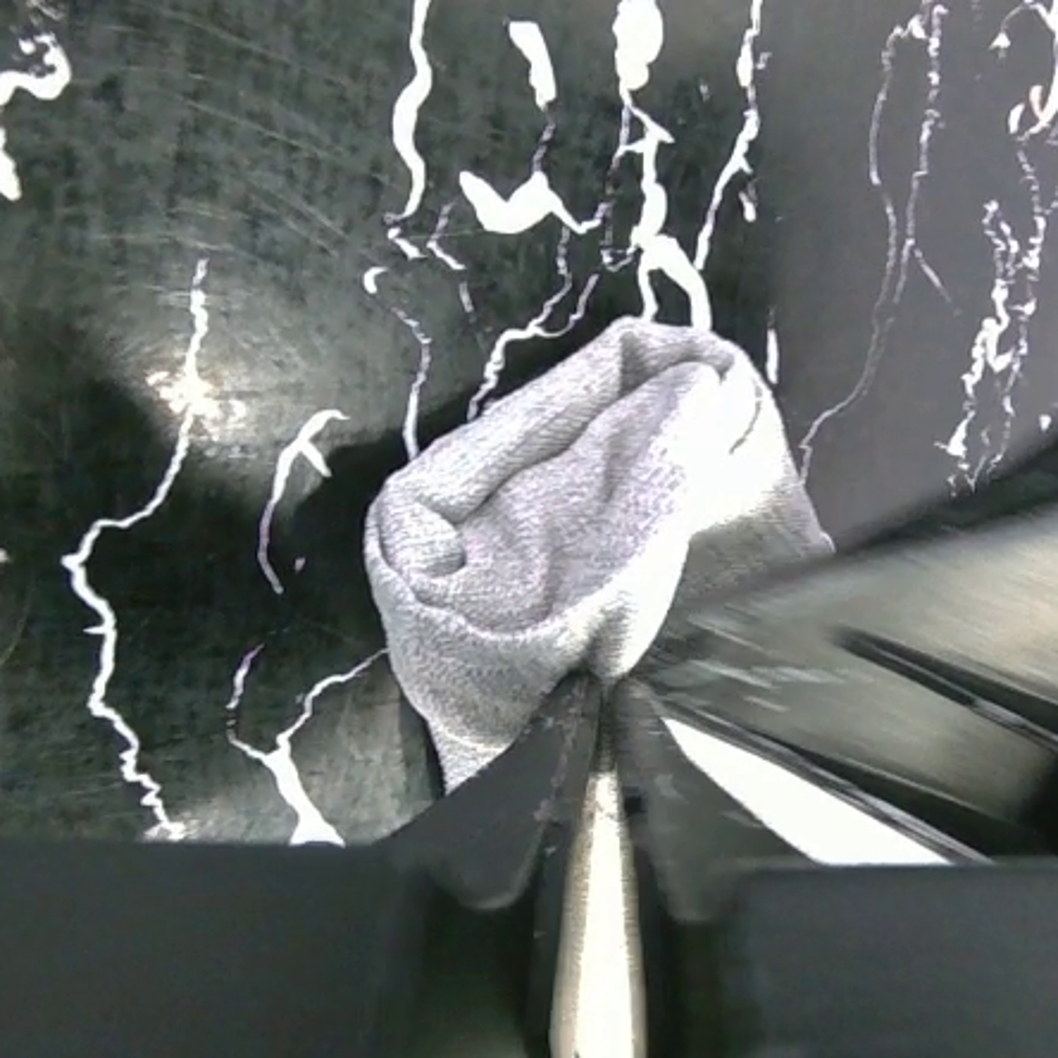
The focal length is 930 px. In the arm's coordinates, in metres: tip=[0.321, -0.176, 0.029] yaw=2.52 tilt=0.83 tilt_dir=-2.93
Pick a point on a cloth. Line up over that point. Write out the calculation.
Cloth: pixel (627, 487)
Going straight down, the gripper lands at: (532, 660)
Gap right in the picture ≈ 0.000 m
Gap up in the picture ≈ 0.036 m
Picture right, in the arm's axes = (cos(yaw), sin(yaw)) = (cos(2.52), sin(2.52)) = (-0.813, 0.582)
Picture up, in the arm's axes = (-sin(yaw), cos(yaw)) = (-0.582, -0.813)
Move = gap right * picture right + gap up * picture up = 0.000 * (-0.813, 0.582) + 0.036 * (-0.582, -0.813) = (-0.021, -0.029) m
Goal = tip + move = (0.321, -0.176) + (-0.021, -0.029) = (0.300, -0.205) m
Length of the move = sqrt((-0.021)^2 + (-0.029)^2) = 0.036 m
Lined up to begin with (within 0.02 m)? 0.036 >= 0.02, so no
